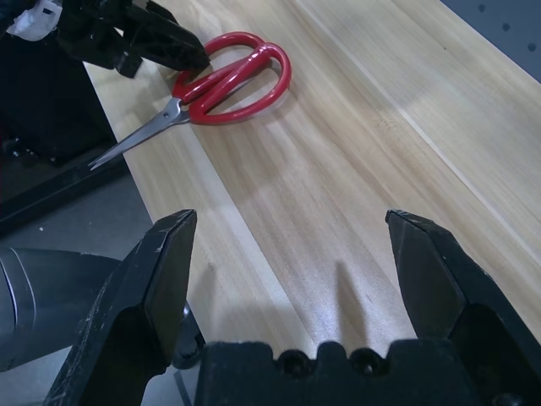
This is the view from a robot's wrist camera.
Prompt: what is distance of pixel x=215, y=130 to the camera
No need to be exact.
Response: 10 inches.

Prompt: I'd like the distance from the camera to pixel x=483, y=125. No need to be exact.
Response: 9 inches.

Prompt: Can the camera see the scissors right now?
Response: Yep.

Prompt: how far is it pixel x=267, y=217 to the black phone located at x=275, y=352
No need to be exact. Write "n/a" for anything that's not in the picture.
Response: n/a

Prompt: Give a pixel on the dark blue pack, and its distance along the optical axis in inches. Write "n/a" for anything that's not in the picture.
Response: n/a

